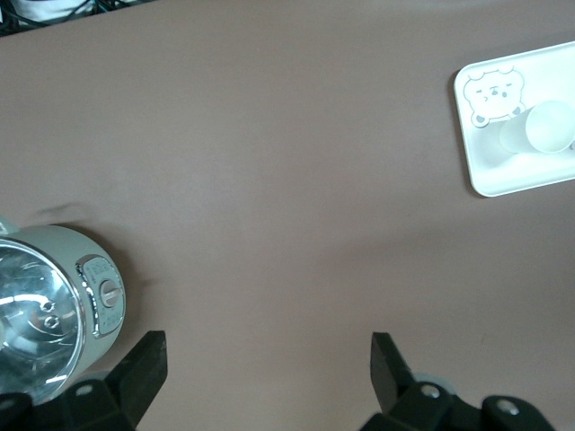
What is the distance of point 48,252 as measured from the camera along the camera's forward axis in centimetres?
46.6

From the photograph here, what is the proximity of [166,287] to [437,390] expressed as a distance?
557 mm

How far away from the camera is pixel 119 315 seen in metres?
0.547

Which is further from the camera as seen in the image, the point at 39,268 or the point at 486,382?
the point at 486,382

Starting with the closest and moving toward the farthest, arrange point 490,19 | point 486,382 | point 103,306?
point 103,306
point 490,19
point 486,382

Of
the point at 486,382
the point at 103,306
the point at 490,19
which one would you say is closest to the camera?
the point at 103,306

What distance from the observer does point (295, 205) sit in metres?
0.587

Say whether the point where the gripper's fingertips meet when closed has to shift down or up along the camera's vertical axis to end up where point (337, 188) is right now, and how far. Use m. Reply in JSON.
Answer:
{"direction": "up", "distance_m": 0.115}

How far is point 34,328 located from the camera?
51.9 centimetres

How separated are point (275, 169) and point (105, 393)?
1.626 feet

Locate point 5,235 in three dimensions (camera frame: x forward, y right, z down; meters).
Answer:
(0.472, -0.389, 0.022)

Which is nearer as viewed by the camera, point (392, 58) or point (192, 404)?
point (392, 58)

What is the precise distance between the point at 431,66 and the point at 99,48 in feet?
1.800

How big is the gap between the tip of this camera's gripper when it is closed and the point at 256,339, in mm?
465

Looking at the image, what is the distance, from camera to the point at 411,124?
1.902 ft

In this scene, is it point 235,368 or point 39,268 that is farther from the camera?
point 235,368

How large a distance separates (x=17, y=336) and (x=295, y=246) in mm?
444

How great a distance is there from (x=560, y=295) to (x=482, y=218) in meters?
0.195

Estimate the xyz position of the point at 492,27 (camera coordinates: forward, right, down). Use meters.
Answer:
(0.571, 0.335, -0.318)

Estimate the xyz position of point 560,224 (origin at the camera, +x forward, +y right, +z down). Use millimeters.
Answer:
(594, 464, 9)

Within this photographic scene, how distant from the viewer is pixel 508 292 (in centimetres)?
60.0

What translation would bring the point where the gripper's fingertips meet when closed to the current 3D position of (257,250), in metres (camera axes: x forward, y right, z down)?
(0.428, -0.046, -0.009)

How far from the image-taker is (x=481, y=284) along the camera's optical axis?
1.965 feet

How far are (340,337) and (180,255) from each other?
309 millimetres

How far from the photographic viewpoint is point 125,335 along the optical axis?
1.969 ft

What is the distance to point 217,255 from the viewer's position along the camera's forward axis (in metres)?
0.592

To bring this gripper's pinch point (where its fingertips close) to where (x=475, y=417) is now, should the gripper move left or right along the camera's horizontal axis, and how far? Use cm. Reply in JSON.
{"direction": "right", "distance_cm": 6.3}
